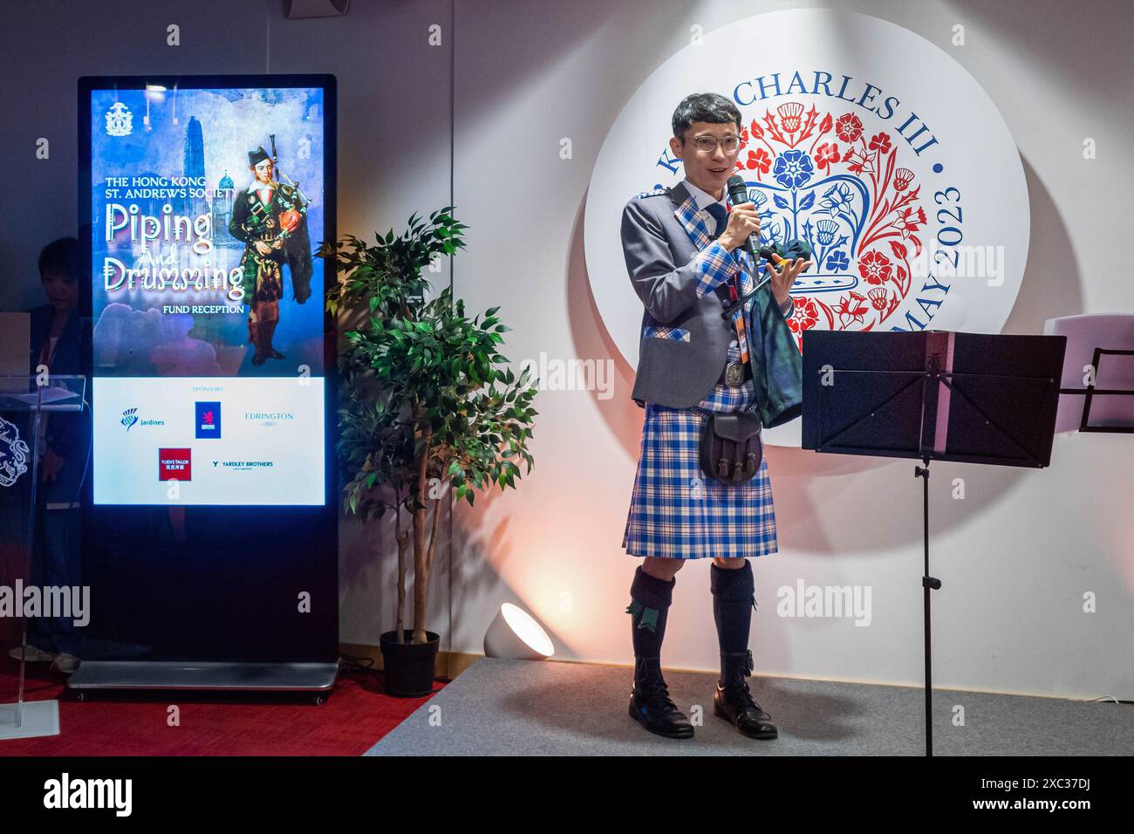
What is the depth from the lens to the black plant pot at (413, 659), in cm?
357.4
